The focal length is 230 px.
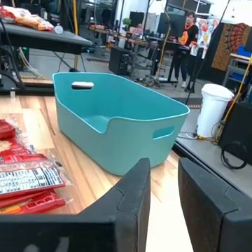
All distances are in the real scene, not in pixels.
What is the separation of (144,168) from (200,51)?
14.718 feet

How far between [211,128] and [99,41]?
3.434m

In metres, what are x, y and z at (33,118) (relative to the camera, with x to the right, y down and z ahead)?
(-0.220, -0.019, 0.561)

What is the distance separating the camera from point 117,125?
35.8cm

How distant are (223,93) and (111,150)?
8.250ft

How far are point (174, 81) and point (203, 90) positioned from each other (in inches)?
82.21

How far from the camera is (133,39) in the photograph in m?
4.393

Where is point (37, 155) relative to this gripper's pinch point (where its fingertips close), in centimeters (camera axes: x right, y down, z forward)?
(-15.7, 2.7, 26.1)

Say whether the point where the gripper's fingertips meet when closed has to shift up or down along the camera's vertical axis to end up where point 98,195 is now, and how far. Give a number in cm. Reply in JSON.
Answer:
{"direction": "down", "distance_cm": 8.7}

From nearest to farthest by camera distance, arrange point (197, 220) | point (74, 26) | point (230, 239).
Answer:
point (230, 239), point (197, 220), point (74, 26)

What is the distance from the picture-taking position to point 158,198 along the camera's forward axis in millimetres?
364

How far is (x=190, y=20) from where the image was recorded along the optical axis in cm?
409.4

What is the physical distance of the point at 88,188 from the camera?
0.362 meters

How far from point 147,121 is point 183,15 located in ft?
14.535

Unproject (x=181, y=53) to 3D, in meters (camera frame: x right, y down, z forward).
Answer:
(1.096, -1.418, 4.355)

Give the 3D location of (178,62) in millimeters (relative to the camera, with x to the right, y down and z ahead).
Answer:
(1059, -1274, 4433)

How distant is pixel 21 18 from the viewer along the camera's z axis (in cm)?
102.2

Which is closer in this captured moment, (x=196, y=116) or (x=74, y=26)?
(x=74, y=26)

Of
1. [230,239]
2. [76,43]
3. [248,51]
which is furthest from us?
[248,51]

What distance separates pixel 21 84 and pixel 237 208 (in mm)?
717

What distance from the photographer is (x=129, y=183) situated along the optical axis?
3.02 inches

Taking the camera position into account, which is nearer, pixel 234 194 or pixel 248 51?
pixel 234 194

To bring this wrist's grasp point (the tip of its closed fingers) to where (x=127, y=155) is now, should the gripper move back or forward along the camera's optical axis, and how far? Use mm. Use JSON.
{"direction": "forward", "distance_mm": 276}

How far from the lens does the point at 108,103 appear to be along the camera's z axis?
624 millimetres

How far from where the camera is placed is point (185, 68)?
4392mm

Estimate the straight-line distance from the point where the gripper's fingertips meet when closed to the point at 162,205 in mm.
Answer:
267

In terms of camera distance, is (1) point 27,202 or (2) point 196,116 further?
(2) point 196,116
